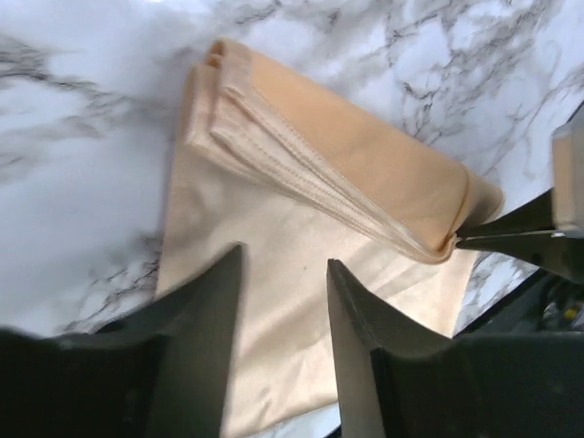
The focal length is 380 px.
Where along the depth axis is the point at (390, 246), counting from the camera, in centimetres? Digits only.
24.5
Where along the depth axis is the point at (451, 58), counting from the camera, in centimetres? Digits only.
22.3
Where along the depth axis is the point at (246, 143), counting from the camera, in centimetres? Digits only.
15.1
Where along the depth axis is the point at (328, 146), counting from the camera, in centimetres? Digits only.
18.6
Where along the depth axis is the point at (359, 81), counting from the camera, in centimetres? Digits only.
19.4
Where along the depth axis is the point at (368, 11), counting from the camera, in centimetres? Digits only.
18.2
